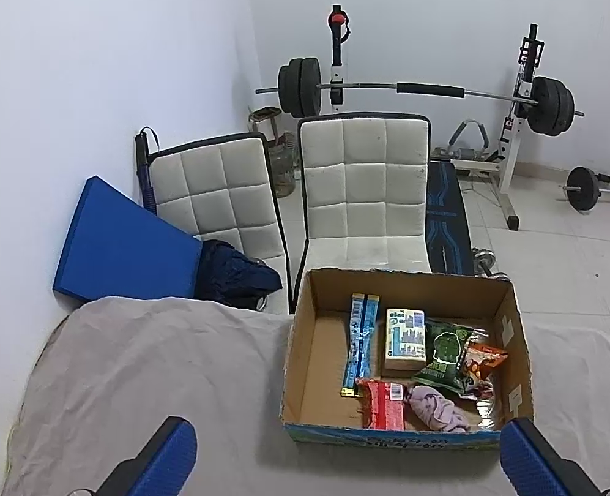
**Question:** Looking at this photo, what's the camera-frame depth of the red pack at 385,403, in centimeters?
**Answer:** 50.0

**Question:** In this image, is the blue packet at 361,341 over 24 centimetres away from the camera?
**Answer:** Yes.

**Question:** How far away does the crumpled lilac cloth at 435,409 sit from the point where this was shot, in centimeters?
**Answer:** 46.7

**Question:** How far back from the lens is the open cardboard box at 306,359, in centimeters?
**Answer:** 57.9

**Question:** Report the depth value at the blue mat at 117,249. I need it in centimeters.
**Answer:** 85.5

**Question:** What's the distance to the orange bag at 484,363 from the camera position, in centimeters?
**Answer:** 49.7

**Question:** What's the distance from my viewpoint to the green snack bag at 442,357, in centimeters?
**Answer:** 51.9

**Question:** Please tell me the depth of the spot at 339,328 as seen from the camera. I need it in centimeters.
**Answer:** 63.3

